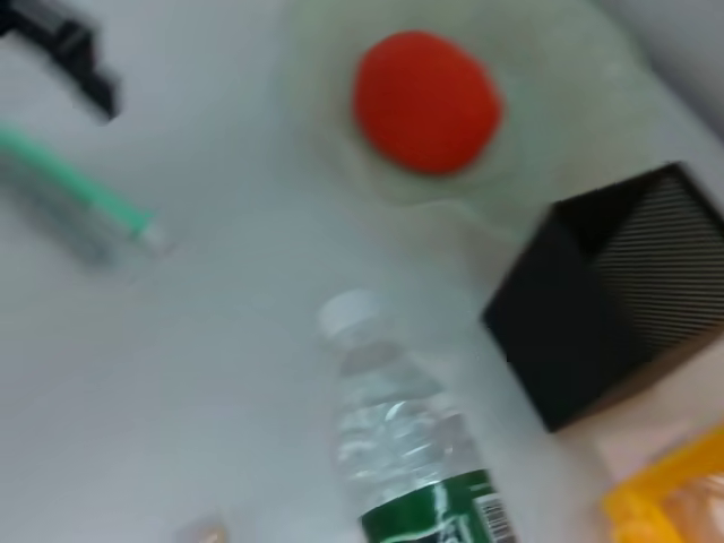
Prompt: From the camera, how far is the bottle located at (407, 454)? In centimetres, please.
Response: 32.7

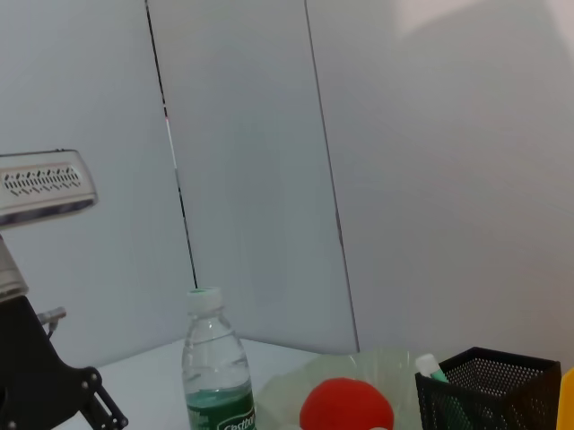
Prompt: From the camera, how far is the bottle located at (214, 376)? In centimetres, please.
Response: 47.0

